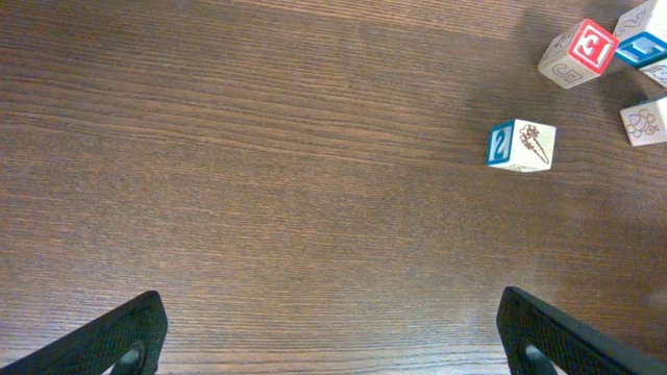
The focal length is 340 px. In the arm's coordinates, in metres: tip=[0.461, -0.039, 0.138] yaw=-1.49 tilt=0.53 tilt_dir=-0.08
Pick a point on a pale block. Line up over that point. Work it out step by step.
Pale block: pixel (644, 116)
Spot straight below the gripper: (313, 248)
Gap right in the picture ≈ 0.245 m
Gap up in the picture ≈ 0.100 m
Picture right, in the arm's axes = (cos(yaw), sin(yaw)) = (cos(-1.49), sin(-1.49)) = (0.081, -0.997)
Picture up, in the arm's axes = (-sin(yaw), cos(yaw)) = (0.997, 0.081)
Move = gap right × picture right + gap up × picture up = 0.245 × (0.081, -0.997) + 0.100 × (0.997, 0.081) = (0.120, -0.236) m
Goal = tip + move = (0.461, -0.039) + (0.120, -0.236) = (0.581, -0.275) m
Length of the move = √(0.120² + (-0.236)²) = 0.265 m
Lined up before moving (within 0.02 m)? 0.265 ≥ 0.02, so no
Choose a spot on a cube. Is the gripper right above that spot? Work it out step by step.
Cube: pixel (522, 141)
Spot straight below the gripper: (313, 248)
Gap right in the picture ≈ 0.139 m
Gap up in the picture ≈ 0.075 m
Picture right, in the arm's axes = (cos(yaw), sin(yaw)) = (cos(-1.49), sin(-1.49)) = (0.081, -0.997)
Picture up, in the arm's axes = (-sin(yaw), cos(yaw)) = (0.997, 0.081)
Move = gap right × picture right + gap up × picture up = 0.139 × (0.081, -0.997) + 0.075 × (0.997, 0.081) = (0.086, -0.133) m
Goal = tip + move = (0.461, -0.039) + (0.086, -0.133) = (0.547, -0.172) m
Length of the move = √(0.086² + (-0.133)²) = 0.158 m
Lined up (within 0.02 m)? 0.158 ≥ 0.02, so no
